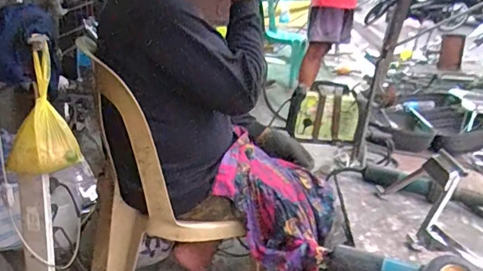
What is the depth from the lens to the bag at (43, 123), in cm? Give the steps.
Edges: (31, 38), (71, 166)
True size parallel to the image plane ≈ 26.6 cm
Size in pixels = √((71 - 31)² + (166 - 38)²) = 134 px
Focal length ≈ 460 px
Distance from the camera = focal length · true size / size in pixels = 460 · 26.6 / 134 = 91.3 cm
